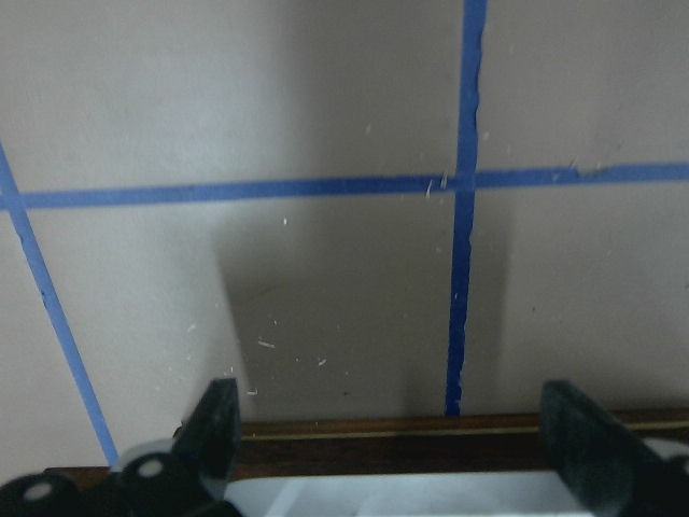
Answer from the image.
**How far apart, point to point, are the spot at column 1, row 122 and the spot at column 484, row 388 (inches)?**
Approx. 12.0 in

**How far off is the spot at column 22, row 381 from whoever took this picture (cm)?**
Approx. 33.2 cm

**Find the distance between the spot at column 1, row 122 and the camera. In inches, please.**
Approx. 9.8 in

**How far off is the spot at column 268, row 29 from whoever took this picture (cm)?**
Approx. 22.3 cm

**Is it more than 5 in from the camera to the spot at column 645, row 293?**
Yes

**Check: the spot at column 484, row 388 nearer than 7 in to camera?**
No

